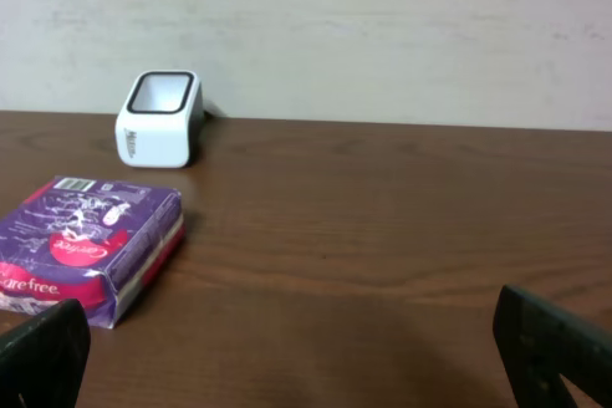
[request] If a perception system reported the purple pack's side relative to the gripper in the camera view without error, which side would it report, left or right?
[reply] left
[request] If I push the purple pack from its right side, will it move away from the centre or toward the centre of the photo?
[reply] away from the centre
[request] If the gripper moved sideways into the barcode, which side of the gripper, right or left, would trail behind the contact, as the camera sees it?
[reply] right
[request] Counting pixel rows from the top of the image, which of the purple pack or the barcode has the higher row index?
[reply] the purple pack
[request] With pixel columns counted from the left edge, is the barcode's column minus the centre column positive or negative?
[reply] negative
